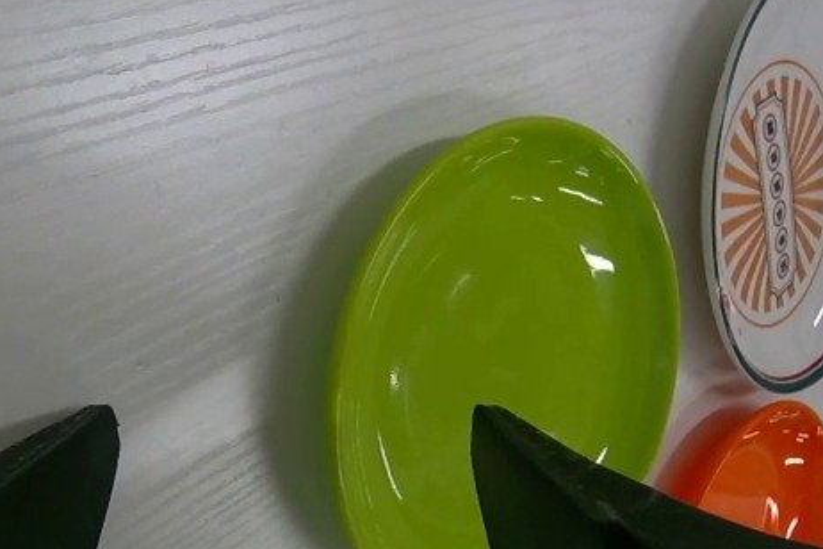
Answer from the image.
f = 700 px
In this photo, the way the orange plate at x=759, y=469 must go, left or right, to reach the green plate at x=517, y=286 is left.
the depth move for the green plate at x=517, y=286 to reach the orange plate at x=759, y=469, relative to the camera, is farther
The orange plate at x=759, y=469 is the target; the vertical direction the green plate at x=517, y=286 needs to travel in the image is down.
